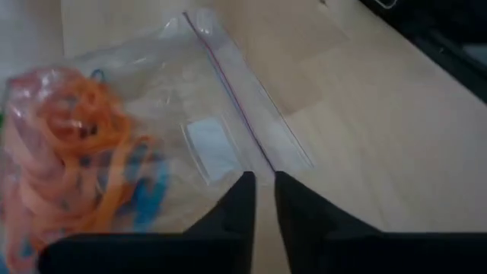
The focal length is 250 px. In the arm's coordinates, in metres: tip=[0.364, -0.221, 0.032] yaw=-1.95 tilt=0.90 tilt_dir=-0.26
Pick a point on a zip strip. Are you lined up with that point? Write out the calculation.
Zip strip: at (211, 56)
Going straight down, the gripper lands at: (272, 202)
Error right in the image ≈ -0.040 m
Error up in the image ≈ 0.117 m
Image right, in the arm's axes = (cos(yaw), sin(yaw)) = (cos(-1.95), sin(-1.95)) = (-0.370, -0.929)
Image up, in the arm's axes = (-sin(yaw), cos(yaw)) = (0.929, -0.370)
Move = error right × image right + error up × image up = -0.040 × (-0.370, -0.929) + 0.117 × (0.929, -0.370) = (0.123, -0.006) m
New position = tip + move = (0.364, -0.221) + (0.123, -0.006) = (0.487, -0.227) m
Distance to move = √(0.123² + (-0.006)²) = 0.123 m
Lined up (within 0.02 m)? 0.123 ≥ 0.02, so no
